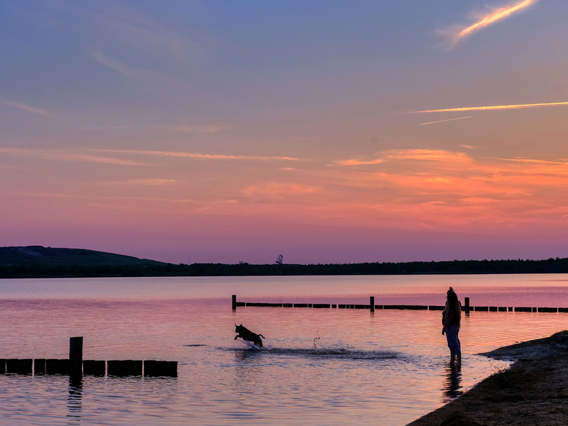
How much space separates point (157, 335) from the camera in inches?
1735

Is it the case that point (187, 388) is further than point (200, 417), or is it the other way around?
point (187, 388)

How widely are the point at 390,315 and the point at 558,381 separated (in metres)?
42.7

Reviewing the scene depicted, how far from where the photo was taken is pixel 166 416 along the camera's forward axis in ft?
61.3

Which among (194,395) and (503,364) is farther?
(503,364)

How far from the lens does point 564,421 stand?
42.3 feet

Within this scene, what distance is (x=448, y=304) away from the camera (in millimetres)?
24921

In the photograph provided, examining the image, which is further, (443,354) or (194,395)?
(443,354)

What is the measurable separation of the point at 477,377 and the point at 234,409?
8.36 metres

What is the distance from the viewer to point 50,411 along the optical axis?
2000 centimetres

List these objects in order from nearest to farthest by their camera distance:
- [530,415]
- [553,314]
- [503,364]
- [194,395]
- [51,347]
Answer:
1. [530,415]
2. [194,395]
3. [503,364]
4. [51,347]
5. [553,314]

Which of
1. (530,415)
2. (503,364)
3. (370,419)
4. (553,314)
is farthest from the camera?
(553,314)

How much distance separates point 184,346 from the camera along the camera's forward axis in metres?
37.6

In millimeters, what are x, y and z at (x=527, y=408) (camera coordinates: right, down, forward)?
(5010, 4022, 14999)

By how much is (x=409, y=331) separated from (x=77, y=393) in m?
25.9

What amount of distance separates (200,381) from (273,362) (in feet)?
16.6

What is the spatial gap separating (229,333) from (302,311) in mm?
26496

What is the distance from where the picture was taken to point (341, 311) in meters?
68.9

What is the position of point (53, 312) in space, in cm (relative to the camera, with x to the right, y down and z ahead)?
(-2202, 960, 7285)

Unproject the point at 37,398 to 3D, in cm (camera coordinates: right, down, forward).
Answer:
(-712, 540, 2218)

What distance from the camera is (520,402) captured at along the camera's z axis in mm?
16286

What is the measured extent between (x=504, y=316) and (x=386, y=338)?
2188 centimetres

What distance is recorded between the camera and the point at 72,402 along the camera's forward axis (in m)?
21.4
